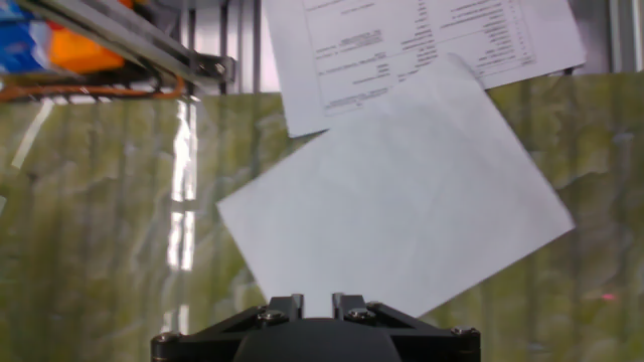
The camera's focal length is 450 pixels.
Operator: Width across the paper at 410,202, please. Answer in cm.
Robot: 20.6 centimeters
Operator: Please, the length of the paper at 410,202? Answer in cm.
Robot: 29.8 centimeters
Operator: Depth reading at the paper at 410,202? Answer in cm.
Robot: 45.9 centimeters
